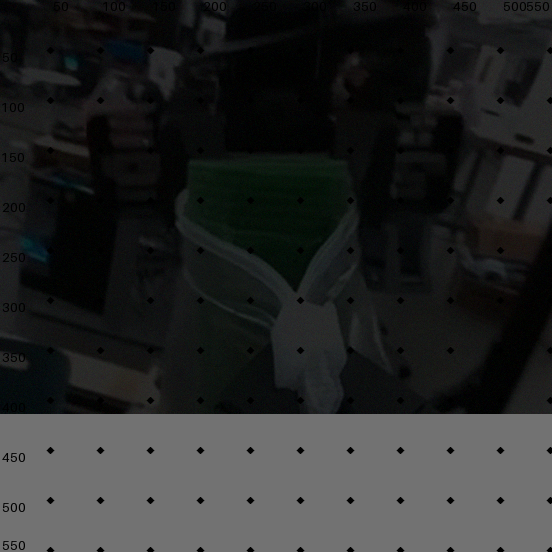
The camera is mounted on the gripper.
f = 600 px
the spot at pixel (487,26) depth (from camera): 5.00 m.
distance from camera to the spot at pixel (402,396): 0.08 m.
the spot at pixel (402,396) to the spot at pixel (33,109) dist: 6.26 m.
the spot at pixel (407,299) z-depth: 3.92 m.
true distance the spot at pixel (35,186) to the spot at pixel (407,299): 2.42 m.
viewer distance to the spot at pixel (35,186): 2.67 m.
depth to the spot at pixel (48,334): 2.43 m.
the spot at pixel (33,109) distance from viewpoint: 5.79 m.
